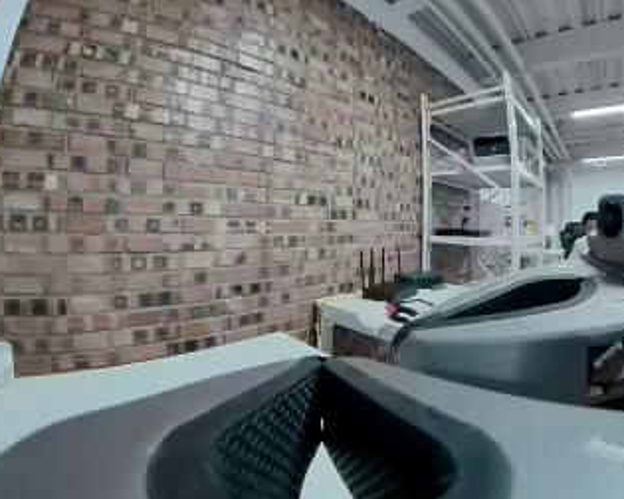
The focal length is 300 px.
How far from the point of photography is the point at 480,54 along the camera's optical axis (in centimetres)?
241.9

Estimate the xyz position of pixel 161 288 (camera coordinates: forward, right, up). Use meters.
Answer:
(0.936, -0.492, -0.134)

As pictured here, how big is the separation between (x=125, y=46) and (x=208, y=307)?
0.936m

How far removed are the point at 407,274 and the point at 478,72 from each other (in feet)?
10.602

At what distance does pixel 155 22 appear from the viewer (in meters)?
0.793

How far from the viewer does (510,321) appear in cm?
10.2

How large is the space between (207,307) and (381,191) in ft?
3.866

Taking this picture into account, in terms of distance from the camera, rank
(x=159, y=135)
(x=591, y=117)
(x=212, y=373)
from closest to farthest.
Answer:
(x=212, y=373), (x=159, y=135), (x=591, y=117)

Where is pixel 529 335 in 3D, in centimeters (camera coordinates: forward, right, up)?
(8.6, 7.2, -3.1)

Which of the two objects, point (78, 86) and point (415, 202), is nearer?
point (78, 86)

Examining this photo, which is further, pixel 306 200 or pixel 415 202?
pixel 415 202

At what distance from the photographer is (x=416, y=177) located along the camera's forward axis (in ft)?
6.673

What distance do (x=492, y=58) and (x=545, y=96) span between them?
2.311 m

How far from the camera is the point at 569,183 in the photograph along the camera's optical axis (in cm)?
427.8

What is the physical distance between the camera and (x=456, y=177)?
6.469ft

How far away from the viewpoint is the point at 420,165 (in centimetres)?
206.7

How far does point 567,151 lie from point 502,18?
324.1 cm

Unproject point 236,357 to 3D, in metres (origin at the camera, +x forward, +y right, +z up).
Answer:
(0.769, -0.197, -0.286)

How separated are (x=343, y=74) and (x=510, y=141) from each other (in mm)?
1128

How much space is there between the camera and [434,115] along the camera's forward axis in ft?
6.753

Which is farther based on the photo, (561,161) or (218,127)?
(561,161)

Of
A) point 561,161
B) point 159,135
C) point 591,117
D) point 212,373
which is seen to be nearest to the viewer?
point 212,373

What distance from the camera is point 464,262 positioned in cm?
272.4
